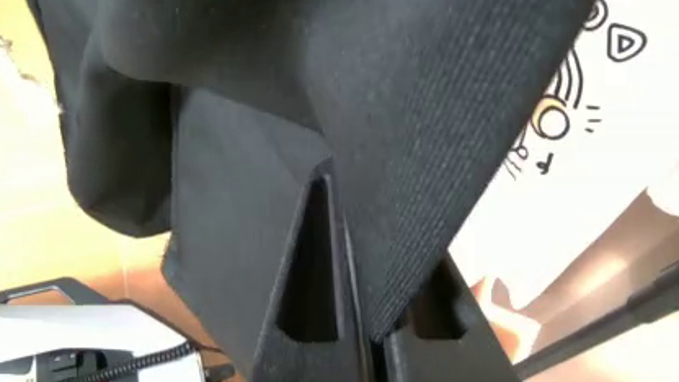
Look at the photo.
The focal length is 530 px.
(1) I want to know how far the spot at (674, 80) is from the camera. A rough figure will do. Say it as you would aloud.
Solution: Eighteen inches.
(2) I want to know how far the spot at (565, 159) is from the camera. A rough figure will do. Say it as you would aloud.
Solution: Twenty-two inches.
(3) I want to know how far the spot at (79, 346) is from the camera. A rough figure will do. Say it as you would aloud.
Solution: Thirty-four inches.
